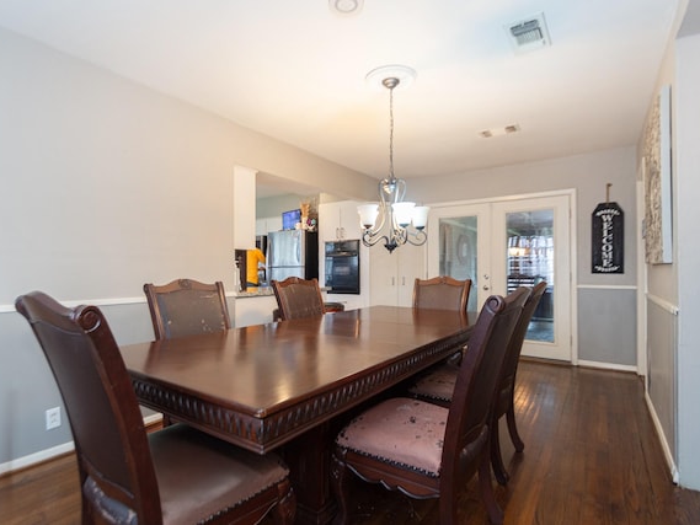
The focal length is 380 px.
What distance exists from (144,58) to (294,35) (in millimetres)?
968

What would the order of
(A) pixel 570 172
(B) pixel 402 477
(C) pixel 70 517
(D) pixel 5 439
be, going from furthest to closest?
(A) pixel 570 172 → (D) pixel 5 439 → (C) pixel 70 517 → (B) pixel 402 477

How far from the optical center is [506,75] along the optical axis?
8.44 feet

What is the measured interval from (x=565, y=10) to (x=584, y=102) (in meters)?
1.29

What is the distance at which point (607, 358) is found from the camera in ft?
13.6

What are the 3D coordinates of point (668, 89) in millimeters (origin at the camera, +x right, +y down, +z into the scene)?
(1729, -943, 2146)

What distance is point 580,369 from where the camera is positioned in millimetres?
4169

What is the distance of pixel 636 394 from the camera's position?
132 inches

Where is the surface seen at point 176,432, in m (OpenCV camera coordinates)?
(-0.58, 0.57, 1.27)

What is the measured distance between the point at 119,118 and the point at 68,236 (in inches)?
33.5

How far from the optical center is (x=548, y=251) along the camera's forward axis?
14.8 feet

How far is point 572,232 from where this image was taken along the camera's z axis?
4.35 meters

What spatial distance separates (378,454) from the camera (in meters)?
1.33

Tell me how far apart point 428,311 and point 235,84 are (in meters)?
2.12

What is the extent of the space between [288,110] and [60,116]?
1518mm

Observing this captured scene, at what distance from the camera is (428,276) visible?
522 cm

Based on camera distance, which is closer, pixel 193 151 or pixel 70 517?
pixel 70 517

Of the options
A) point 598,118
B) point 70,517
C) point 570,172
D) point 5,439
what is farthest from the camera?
point 570,172

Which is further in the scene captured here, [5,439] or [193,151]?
[193,151]

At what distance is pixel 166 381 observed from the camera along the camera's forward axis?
106 centimetres

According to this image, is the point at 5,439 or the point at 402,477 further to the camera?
the point at 5,439

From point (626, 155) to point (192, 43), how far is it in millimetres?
4221

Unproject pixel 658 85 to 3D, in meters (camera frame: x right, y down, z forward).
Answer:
(2.03, -1.16, 2.59)
